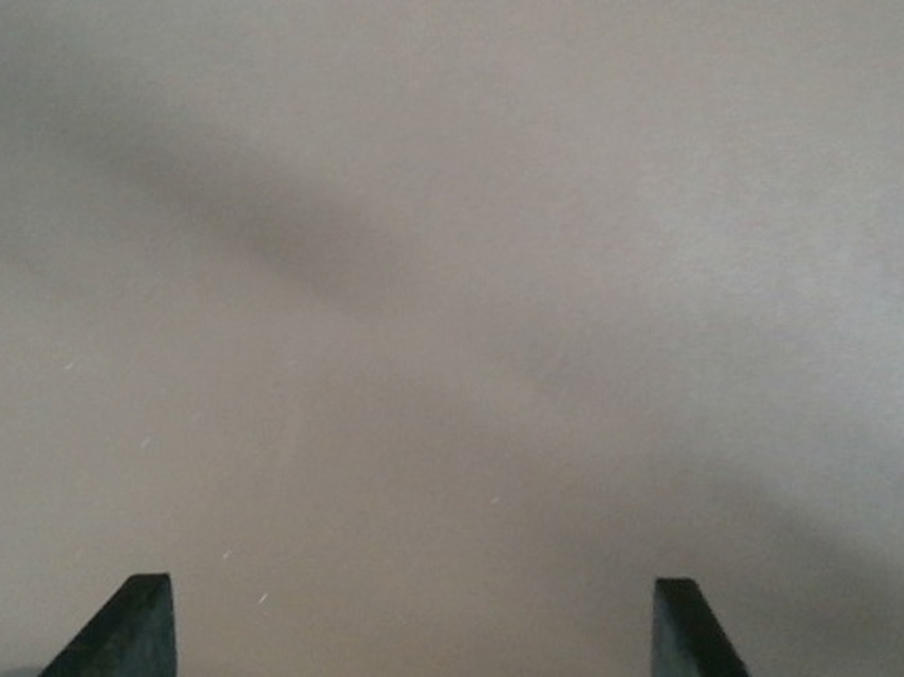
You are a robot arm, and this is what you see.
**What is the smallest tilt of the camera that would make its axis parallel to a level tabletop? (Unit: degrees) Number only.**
74

